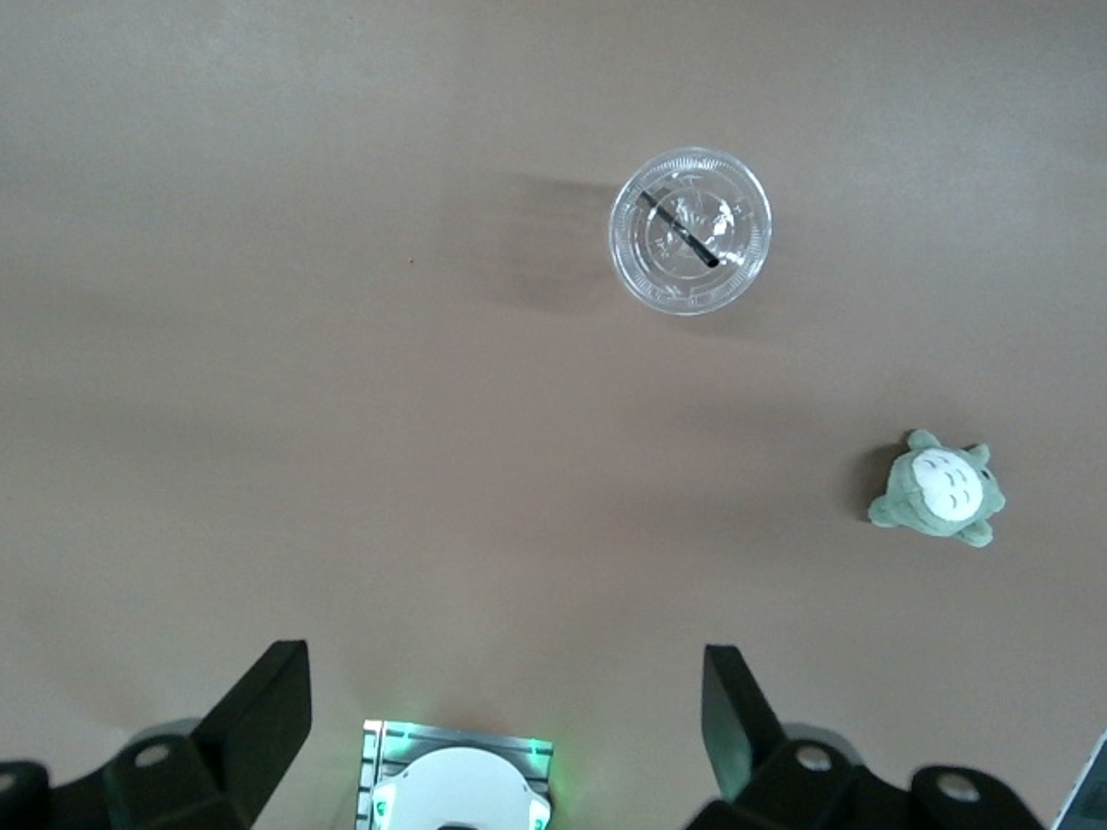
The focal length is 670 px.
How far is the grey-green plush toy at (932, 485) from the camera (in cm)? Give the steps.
Physical size ≈ 10.1 cm
Edge pixels: (889, 475), (1003, 502)
Size in pixels = √((1003 − 889)² + (502 − 475)²) = 117 px
Depth = focal length × physical size ÷ size in pixels = 670 × 10.1 ÷ 117 = 57.8 cm
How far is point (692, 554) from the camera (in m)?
0.630
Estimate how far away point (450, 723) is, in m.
0.688
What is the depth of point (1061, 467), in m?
0.610
